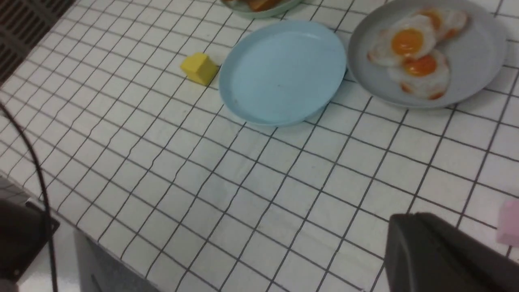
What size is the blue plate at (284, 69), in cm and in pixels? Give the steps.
Actual size ≈ 18.4 cm
Edge pixels: (220, 73), (344, 73)
Size in the image = 344 - 220 = 124 px
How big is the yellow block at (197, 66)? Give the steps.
Actual size ≈ 5.0 cm
Edge pixels: (186, 58), (213, 78)
Size in the image = √((213 - 186)² + (78 - 58)²) = 34 px
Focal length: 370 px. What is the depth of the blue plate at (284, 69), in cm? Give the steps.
Depth = focal length · actual size / size in the image = 370 · 18.4 / 124 = 54.9 cm
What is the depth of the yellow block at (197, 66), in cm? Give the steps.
Depth = focal length · actual size / size in the image = 370 · 5.0 / 34 = 54.4 cm
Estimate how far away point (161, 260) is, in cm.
45.9
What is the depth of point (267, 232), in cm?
43.5
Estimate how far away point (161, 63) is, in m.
0.63
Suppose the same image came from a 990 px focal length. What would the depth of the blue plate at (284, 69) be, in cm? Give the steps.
Depth = focal length · actual size / size in the image = 990 · 18.4 / 124 = 146.9 cm
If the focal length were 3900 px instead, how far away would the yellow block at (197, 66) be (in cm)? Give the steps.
Depth = focal length · actual size / size in the image = 3900 · 5.0 / 34 = 573.5 cm
